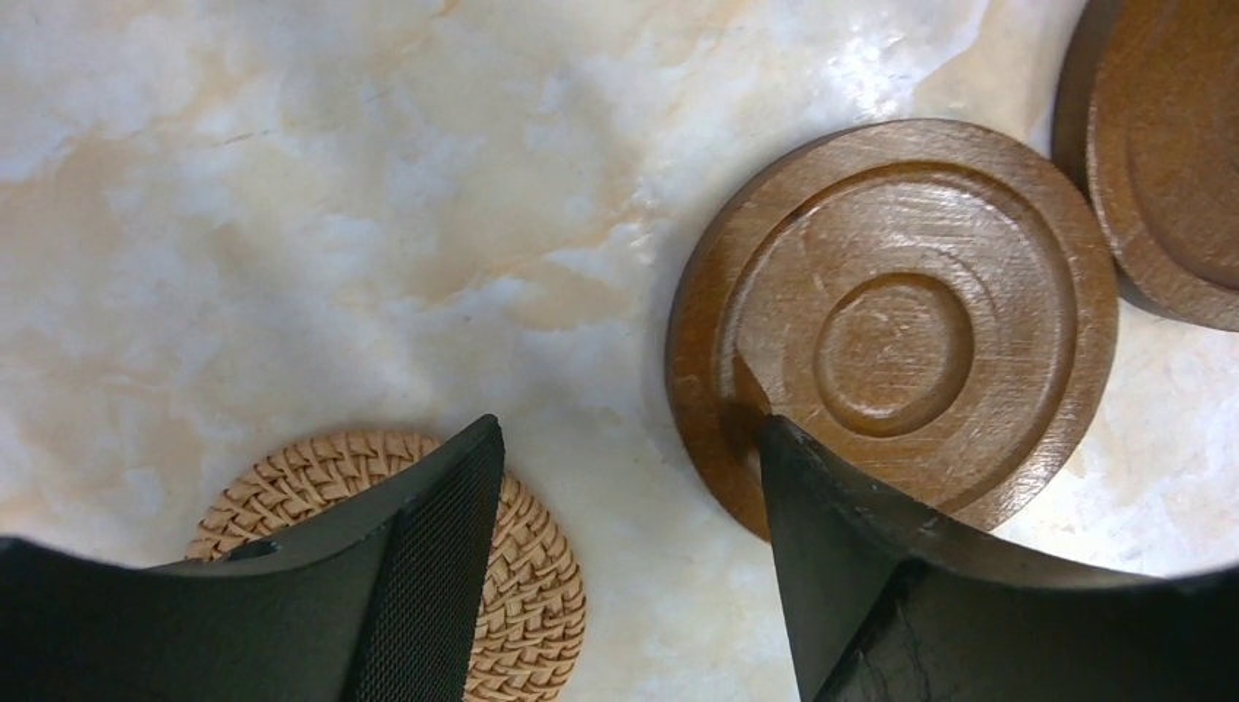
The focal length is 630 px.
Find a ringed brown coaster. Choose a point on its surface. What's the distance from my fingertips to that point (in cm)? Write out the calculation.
Where the fingertips would meet: at (630, 433), depth ≈ 14.9 cm
Ringed brown coaster: at (896, 310), depth ≈ 14.9 cm
Ahead = object depth - fingertip depth = 14.9 - 14.9 = 0.0 cm
Right of the fingertips ≈ 6.3 cm
Down from the fingertips ≈ -2.9 cm
Straight-line distance = √(ahead² + right² + down²) = √(0.0² + 6.3² + (-2.9)²) = 6.9 cm
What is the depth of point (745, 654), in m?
0.178
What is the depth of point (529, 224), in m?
0.142
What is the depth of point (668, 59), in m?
0.136
